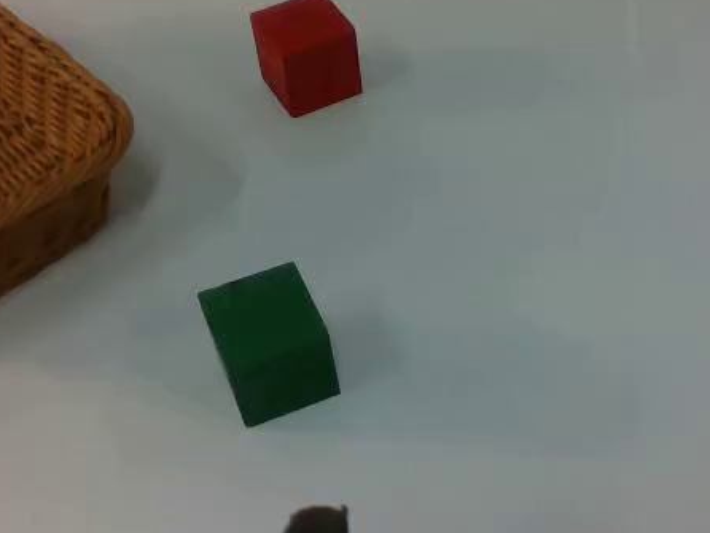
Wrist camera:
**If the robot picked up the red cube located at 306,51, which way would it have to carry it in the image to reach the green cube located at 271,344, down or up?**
down

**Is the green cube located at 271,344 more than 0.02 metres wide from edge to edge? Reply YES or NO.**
YES

